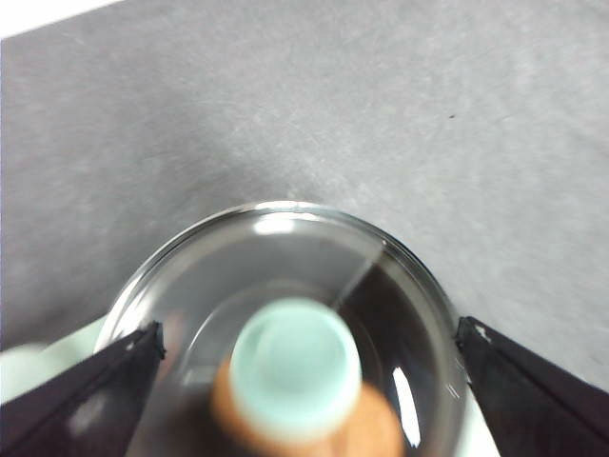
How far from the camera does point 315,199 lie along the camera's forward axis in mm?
381

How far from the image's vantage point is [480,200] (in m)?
0.400

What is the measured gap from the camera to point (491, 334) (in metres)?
0.107

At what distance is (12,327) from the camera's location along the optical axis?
0.309m

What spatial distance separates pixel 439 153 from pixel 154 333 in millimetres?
355

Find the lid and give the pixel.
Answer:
(285,285)

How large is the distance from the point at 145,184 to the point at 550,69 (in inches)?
17.40

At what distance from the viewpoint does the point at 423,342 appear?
19.8cm

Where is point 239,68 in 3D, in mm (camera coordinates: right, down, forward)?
(-71, -159, 428)

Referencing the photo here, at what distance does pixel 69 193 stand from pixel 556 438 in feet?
1.222

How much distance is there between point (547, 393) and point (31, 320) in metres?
0.339

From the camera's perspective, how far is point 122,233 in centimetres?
34.7

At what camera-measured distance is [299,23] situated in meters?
0.462

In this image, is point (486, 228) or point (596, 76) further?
point (596, 76)

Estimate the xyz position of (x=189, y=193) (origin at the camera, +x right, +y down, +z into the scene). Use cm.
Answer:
(-10.4, -3.0, 36.8)

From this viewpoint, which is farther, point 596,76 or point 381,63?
point 596,76

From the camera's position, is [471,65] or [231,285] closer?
[231,285]

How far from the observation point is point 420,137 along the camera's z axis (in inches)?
16.60
